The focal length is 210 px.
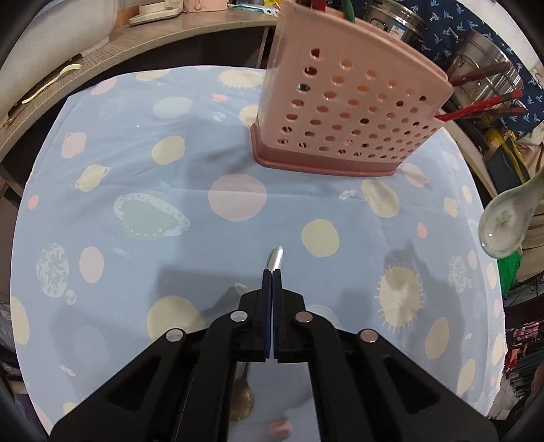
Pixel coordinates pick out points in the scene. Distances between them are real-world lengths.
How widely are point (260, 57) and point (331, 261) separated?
2.187 ft

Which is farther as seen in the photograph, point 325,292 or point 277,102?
point 325,292

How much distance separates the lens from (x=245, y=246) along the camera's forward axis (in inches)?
6.32

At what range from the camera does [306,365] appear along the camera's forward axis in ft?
0.429

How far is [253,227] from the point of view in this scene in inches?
6.59

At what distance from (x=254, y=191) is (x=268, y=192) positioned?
0.012 metres

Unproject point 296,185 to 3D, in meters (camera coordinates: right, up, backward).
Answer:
(0.023, 0.033, -0.191)

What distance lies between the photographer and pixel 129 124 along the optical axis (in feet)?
0.581

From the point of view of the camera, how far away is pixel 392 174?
0.230 m

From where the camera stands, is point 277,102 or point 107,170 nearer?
point 277,102

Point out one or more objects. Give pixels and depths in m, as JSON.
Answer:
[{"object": "metal spoon", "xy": [276, 258], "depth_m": 0.159}, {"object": "pink perforated utensil holder", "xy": [343, 119], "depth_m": 0.143}]

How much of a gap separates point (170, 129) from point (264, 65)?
666 millimetres

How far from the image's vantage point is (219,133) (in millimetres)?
196

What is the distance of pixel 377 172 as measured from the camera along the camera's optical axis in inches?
8.70

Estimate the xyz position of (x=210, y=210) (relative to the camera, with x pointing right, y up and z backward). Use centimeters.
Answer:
(-5.0, 0.9, -16.5)

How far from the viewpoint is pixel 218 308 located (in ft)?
0.453

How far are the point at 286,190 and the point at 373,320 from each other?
0.142 meters

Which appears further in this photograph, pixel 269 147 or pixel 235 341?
pixel 269 147
